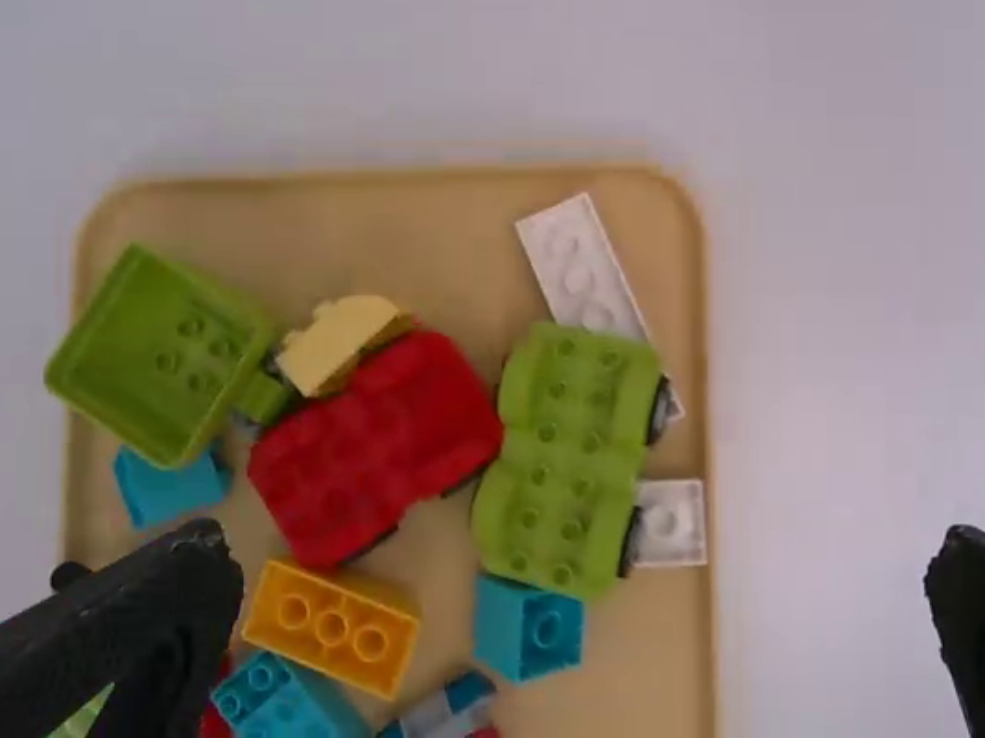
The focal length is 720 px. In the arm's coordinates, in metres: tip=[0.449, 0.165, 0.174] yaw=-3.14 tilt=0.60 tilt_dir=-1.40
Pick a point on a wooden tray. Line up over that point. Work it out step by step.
Wooden tray: pixel (635, 665)
Where the gripper would land: (630, 458)
Gap right in the picture ≈ 0.000 m
Gap up in the picture ≈ -0.082 m
Picture right, in the arm's axes = (cos(yaw), sin(yaw)) = (cos(-3.14), sin(-3.14)) = (-1.000, -0.002)
Picture up, in the arm's axes = (-sin(yaw), cos(yaw)) = (0.002, -1.000)
Move = gap right · picture right + gap up · picture up = 0.000 · (-1.000, -0.002) + (-0.082) · (0.002, -1.000) = (0.000, 0.082) m
Target = tip + move = (0.449, 0.165) + (0.000, 0.082) = (0.449, 0.247) m
Length of the move = √(0.000² + 0.082²) = 0.082 m
Lined up already (within 0.02 m)? 0.082 ≥ 0.02, so no
